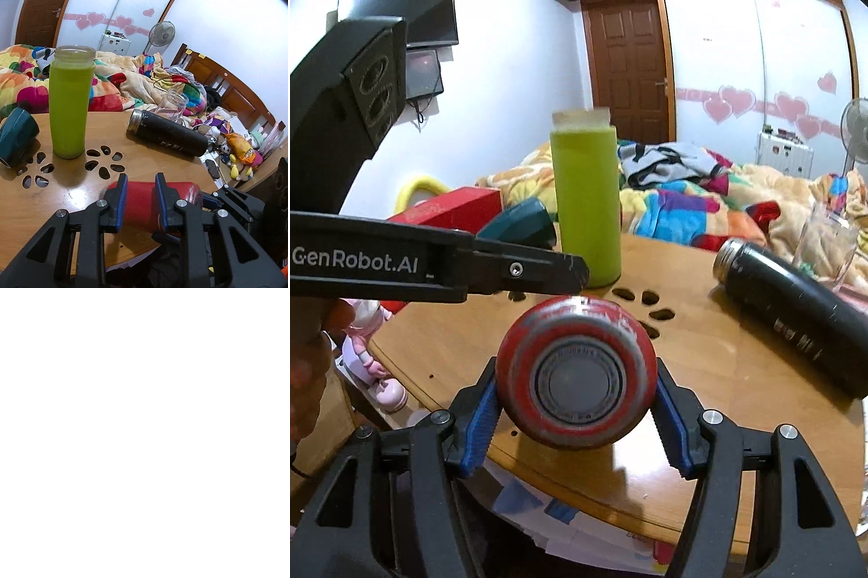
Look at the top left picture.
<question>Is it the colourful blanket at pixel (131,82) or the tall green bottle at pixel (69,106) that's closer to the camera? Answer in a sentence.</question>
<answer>Of the tall green bottle at pixel (69,106) and the colourful blanket at pixel (131,82), the one nearer the lens is the tall green bottle.</answer>
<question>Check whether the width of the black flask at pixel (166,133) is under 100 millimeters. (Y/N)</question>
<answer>Y</answer>
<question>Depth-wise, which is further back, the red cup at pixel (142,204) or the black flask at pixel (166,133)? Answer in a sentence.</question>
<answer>Of the red cup at pixel (142,204) and the black flask at pixel (166,133), the more distant from the viewpoint is the black flask.</answer>
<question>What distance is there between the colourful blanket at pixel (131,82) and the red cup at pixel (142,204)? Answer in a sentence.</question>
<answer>As the crow flies, the colourful blanket at pixel (131,82) to the red cup at pixel (142,204) is 62.9 centimeters.</answer>
